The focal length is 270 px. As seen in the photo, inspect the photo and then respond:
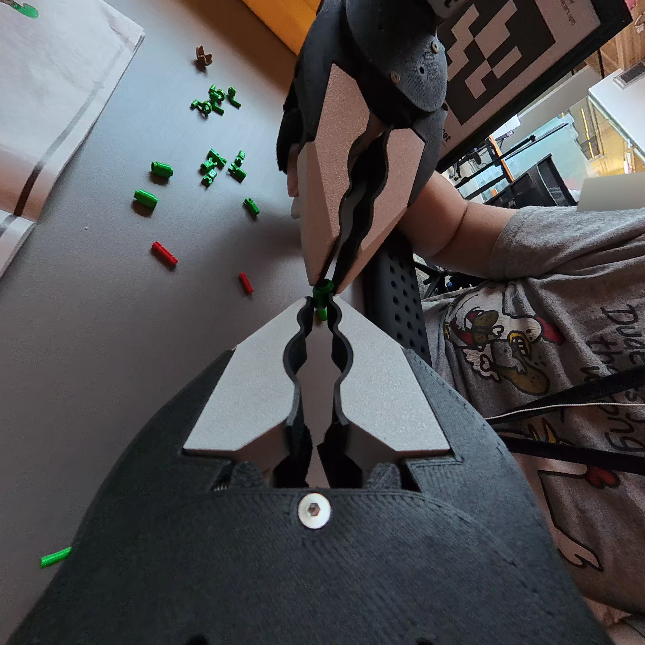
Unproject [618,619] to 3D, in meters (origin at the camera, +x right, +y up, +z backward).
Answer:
(0.252, -0.253, -0.230)

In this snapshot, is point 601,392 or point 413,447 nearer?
point 413,447

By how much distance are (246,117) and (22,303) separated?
9.74 inches

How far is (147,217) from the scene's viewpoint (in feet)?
0.53

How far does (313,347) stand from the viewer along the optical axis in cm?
21.6

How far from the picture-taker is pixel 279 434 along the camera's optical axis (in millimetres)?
69

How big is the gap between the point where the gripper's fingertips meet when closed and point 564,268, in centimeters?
31.2

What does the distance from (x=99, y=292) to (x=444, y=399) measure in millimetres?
159

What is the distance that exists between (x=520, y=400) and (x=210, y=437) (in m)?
0.33

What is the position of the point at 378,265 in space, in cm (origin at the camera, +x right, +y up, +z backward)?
(6.2, 6.3, -29.8)

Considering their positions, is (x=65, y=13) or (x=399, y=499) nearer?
(x=399, y=499)

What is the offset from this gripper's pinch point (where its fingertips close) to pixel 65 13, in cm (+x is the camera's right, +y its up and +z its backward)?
(-16.1, 18.0, -1.7)

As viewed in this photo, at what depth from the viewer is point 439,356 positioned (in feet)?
1.14

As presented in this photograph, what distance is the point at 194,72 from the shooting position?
23.3 cm

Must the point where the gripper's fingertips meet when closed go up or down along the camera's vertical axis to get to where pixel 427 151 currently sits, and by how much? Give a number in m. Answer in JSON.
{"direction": "up", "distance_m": 0.085}

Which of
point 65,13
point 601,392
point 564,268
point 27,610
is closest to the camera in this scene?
point 27,610

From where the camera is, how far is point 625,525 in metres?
0.23

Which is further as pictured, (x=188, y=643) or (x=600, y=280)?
(x=600, y=280)

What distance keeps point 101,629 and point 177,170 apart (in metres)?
0.22

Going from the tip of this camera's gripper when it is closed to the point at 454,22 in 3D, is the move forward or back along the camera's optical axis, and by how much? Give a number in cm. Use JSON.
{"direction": "forward", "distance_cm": 30.0}

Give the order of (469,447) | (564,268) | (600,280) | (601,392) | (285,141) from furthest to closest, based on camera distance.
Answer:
1. (564,268)
2. (600,280)
3. (601,392)
4. (285,141)
5. (469,447)

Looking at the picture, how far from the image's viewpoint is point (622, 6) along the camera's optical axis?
377mm

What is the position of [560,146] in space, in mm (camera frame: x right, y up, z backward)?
(3976, 2936, -4527)

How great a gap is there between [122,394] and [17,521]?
1.95 inches

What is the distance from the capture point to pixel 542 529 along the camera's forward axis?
0.166ft

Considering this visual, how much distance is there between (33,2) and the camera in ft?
0.52

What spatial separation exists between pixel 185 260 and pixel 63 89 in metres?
0.11
